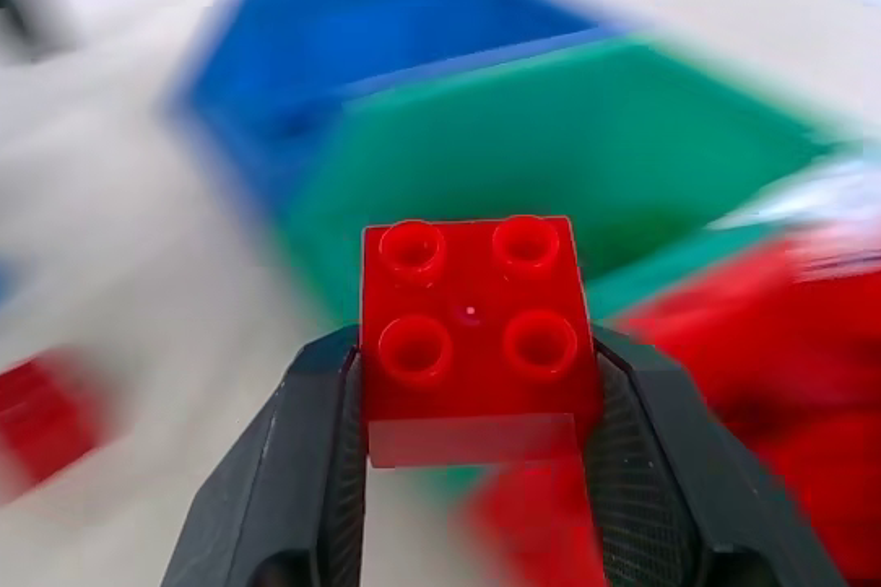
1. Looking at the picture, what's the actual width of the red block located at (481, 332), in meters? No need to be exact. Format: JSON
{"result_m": 0.03}
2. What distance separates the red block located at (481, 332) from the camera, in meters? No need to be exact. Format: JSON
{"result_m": 0.09}
